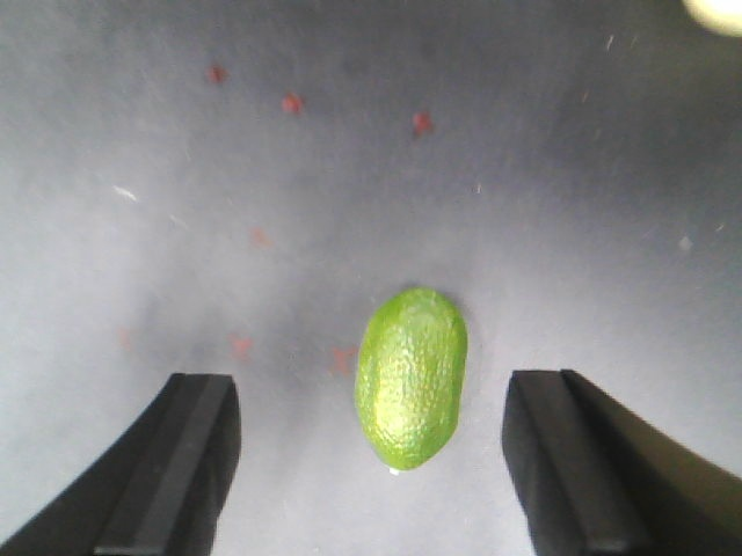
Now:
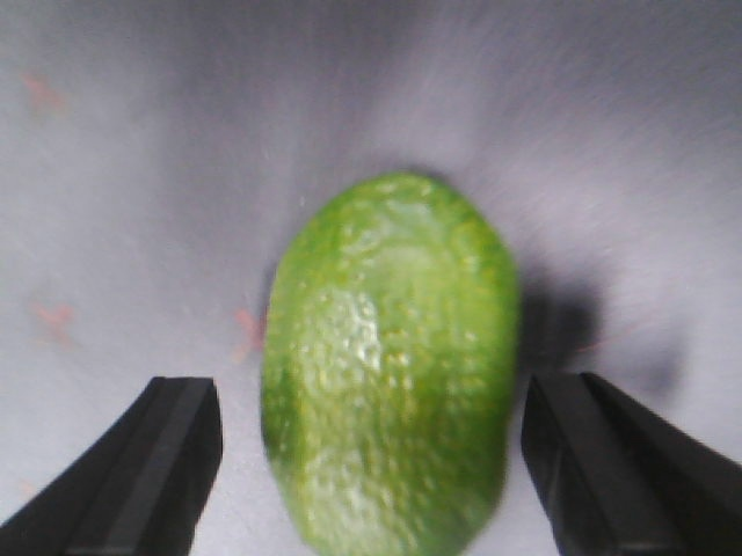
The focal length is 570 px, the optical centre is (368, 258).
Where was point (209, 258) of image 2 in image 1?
[324, 322]
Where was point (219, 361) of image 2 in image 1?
[322, 376]
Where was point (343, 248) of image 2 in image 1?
[402, 312]
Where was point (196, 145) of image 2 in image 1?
[326, 268]
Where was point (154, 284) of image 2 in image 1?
[295, 332]
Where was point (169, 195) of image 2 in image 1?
[310, 290]
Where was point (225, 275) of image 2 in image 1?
[331, 330]
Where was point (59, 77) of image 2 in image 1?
[267, 232]
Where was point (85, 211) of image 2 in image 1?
[267, 293]
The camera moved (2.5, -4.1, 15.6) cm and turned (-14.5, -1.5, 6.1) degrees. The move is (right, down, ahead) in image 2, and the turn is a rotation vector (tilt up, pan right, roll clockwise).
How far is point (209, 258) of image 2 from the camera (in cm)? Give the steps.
Match in image 1: (324, 322)
Lens distortion: small
Without the rotation = (324, 322) rotated by (14.5, 1.5, -6.1) degrees = (338, 181)
Shift in x = 338 - 209 = 129 px
Pixels from centre = 338 - 368 = -30 px
Depth = (focal length · move right - pixels from centre · move ahead) / shift = (570 · 2.5 - (-30) · 15.6) / 129 = (1425 - (-468)) / 129 = 1893 / 129 = 14.7 cm
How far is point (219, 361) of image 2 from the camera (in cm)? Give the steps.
Match in image 1: (322, 376)
Lens distortion: small
Without the rotation = (322, 376) rotated by (14.5, 1.5, -6.1) degrees = (343, 234)
Shift in y = 234 - 361 = -127 px
Pixels from centre = 234 - 258 = -24 px
Depth = (focal length · move down - pixels from centre · move ahead) / shift = (570 · (-4.1) - (-24) · 15.6) / (-127) = (-2337 - (-374.4)) / (-127) = -1962.6 / (-127) = 15.5 cm
